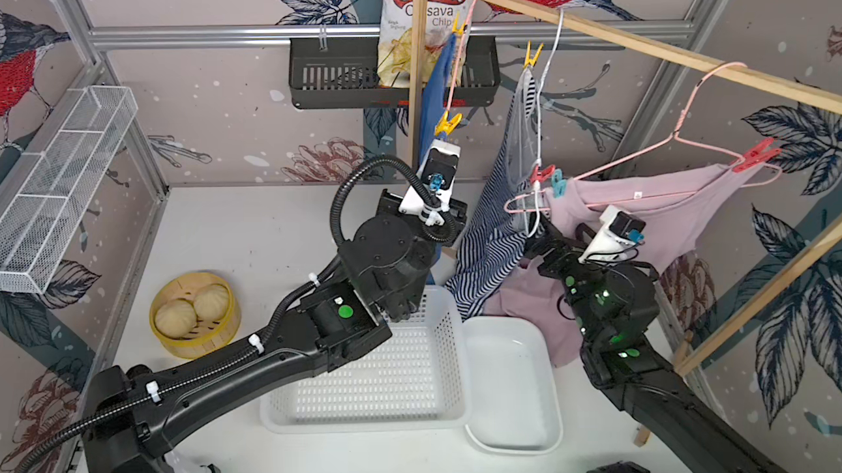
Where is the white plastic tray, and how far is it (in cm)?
(508, 397), 88.2 cm
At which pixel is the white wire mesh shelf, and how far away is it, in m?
(19, 253), 0.708 m
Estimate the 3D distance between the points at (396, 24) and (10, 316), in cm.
82.1
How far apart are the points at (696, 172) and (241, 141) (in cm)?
95.1
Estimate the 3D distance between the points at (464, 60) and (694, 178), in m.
0.430
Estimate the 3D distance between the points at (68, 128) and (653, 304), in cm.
96.1
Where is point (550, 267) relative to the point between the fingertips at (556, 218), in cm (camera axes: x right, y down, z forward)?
-3.9, 7.3, -7.2
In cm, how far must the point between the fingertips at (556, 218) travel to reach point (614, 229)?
12.2
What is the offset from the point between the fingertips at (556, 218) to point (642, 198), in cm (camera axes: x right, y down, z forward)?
9.9, -2.9, -6.9
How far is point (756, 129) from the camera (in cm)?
81.8
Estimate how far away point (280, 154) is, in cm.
123.2
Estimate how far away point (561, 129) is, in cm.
119.9
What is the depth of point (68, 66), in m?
0.924
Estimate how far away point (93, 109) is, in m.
0.934
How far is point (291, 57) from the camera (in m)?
0.914
